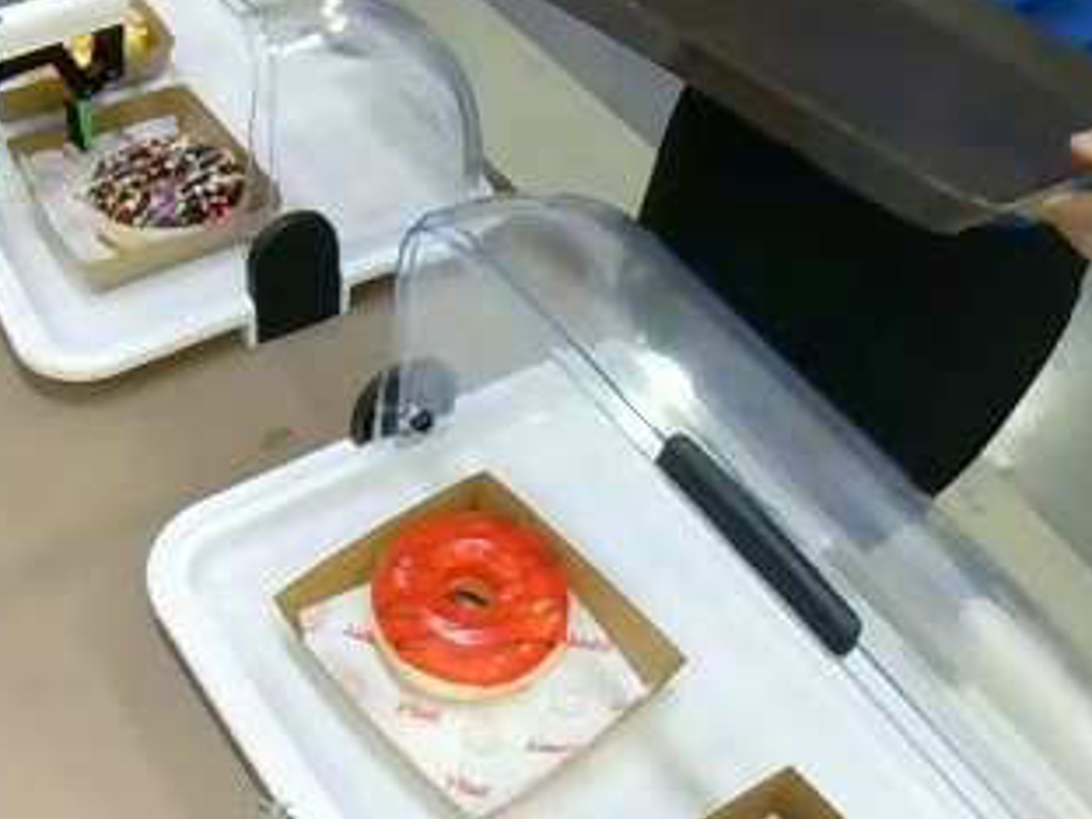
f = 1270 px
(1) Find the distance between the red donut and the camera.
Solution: roughly 0.570 m
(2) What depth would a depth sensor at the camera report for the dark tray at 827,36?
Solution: roughly 0.639 m
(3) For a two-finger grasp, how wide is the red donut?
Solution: roughly 0.088 m
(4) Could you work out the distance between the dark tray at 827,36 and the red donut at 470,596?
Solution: roughly 0.348 m
